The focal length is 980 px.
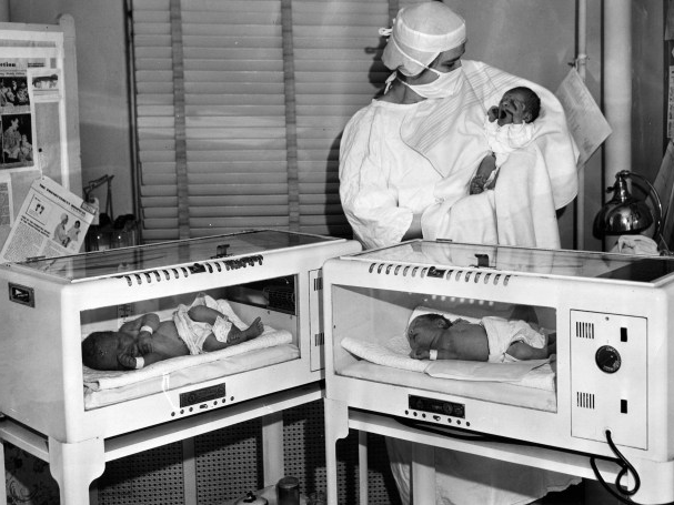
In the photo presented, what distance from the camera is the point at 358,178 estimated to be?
288 cm

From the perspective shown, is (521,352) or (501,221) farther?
(501,221)

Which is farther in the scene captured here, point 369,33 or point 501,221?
point 369,33

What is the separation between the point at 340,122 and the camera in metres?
3.47

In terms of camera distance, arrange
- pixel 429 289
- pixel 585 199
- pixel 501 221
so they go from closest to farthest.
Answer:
pixel 429 289 < pixel 501 221 < pixel 585 199

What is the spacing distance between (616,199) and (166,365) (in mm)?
1269

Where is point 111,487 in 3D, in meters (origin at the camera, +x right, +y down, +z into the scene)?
(-0.72, 0.75, 3.13)

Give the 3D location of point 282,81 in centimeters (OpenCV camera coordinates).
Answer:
(-19, -60, 343)

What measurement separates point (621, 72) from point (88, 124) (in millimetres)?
1813

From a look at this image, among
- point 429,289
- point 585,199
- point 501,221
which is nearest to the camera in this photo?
point 429,289

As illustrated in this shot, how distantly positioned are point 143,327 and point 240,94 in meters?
1.32

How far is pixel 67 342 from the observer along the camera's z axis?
1.93 m

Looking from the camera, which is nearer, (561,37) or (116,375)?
(116,375)

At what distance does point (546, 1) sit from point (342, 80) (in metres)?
0.75

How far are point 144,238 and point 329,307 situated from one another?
4.66 ft

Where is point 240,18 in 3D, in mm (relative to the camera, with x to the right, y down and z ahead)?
(-333, -807, 3387)

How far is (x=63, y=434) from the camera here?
1962 mm

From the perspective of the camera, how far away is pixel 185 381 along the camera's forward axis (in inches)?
84.0

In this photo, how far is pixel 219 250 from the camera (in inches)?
91.3

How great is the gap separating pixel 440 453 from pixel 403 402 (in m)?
0.60

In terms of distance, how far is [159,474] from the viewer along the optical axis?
3128 mm

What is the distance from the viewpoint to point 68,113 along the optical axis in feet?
10.4

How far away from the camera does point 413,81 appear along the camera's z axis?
2900mm
